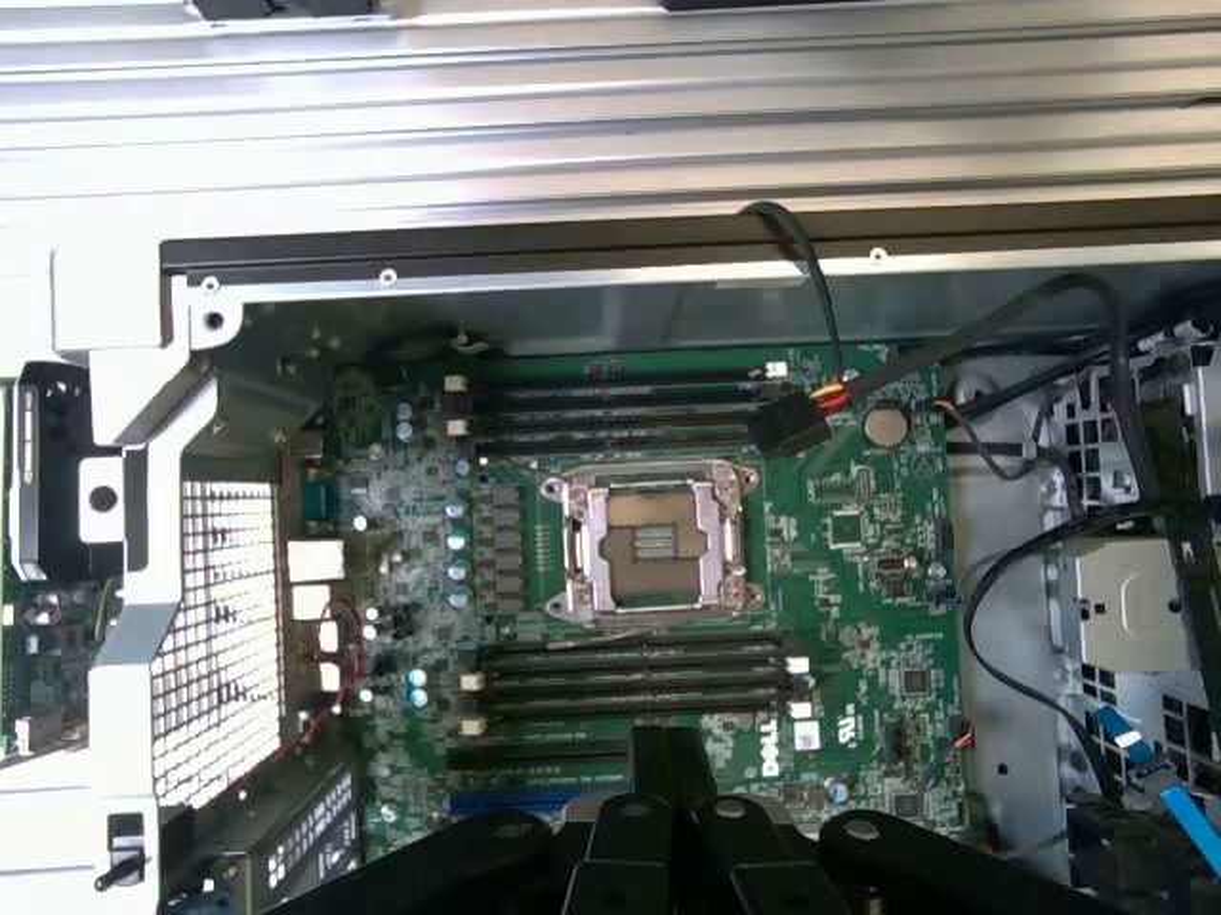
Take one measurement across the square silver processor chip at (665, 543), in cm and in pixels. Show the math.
Actual span ~ 8.3 cm
Opposite edges: (565, 547), (742, 541)
Span in pixels = sqrt((742 - 565)**2 + (547 - 541)**2) = 177 px
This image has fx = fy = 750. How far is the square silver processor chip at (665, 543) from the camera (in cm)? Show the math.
Distance from the camera = focal length * actual span / span in pixels = 750 * 8.3 / 177 = 35.2 cm
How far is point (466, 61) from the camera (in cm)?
38.8
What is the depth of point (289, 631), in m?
0.326
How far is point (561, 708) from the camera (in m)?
0.353
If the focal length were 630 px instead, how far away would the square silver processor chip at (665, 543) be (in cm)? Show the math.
Distance from the camera = focal length * actual span / span in pixels = 630 * 8.3 / 177 = 29.5 cm
